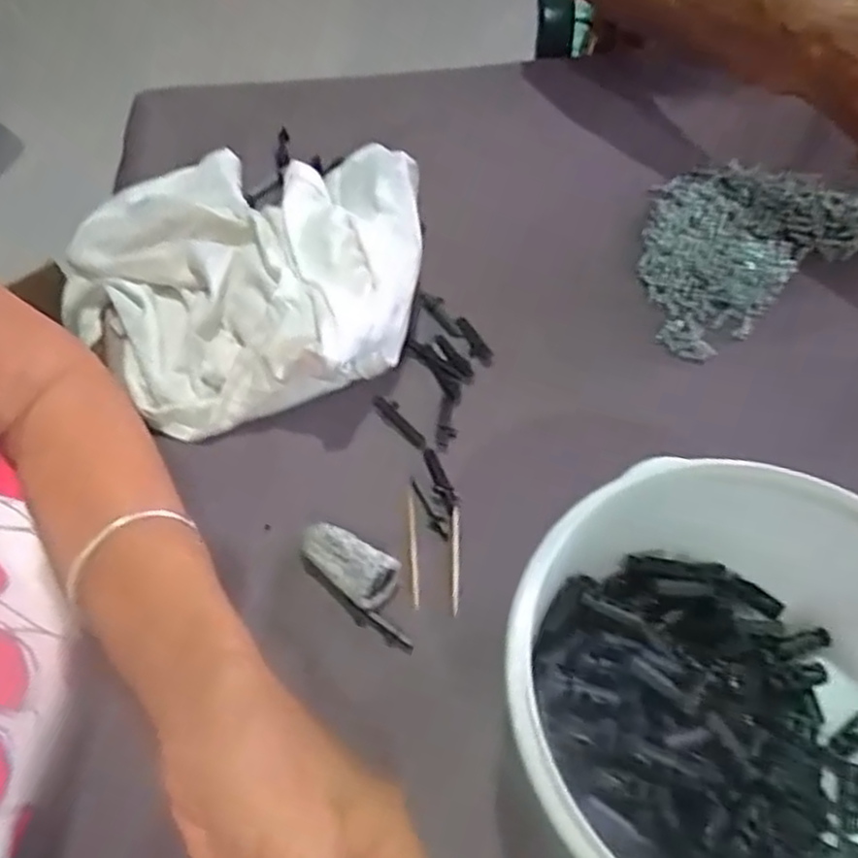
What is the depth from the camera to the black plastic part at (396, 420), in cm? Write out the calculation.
Opposite edges: (376, 396), (422, 450)
Physical size across the line of sight ≈ 3.7 cm
Apparent size = √((422 - 376)² + (450 - 396)²) = 71 px
Focal length ≈ 730 px
Depth = focal length · physical size / apparent size = 730 · 3.7 / 71 = 38.0 cm
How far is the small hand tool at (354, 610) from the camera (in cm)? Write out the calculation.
Opposite edges: (304, 563), (413, 649)
Physical size across the line of sight ≈ 6.2 cm
Apparent size = √((413 - 304)² + (649 - 563)²) = 139 px
Depth = focal length · physical size / apparent size = 730 · 6.2 / 139 = 32.6 cm
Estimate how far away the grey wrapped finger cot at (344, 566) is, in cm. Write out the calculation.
Opposite edges: (302, 537), (393, 592)
Physical size across the line of sight ≈ 4.9 cm
Apparent size = √((393 - 302)² + (592 - 537)²) = 106 px
Depth = focal length · physical size / apparent size = 730 · 4.9 / 106 = 33.7 cm
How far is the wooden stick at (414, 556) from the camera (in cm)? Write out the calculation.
Opposite edges: (410, 488), (415, 609)
Physical size across the line of sight ≈ 5.7 cm
Apparent size = √((415 - 410)² + (609 - 488)²) = 121 px
Depth = focal length · physical size / apparent size = 730 · 5.7 / 121 = 34.4 cm
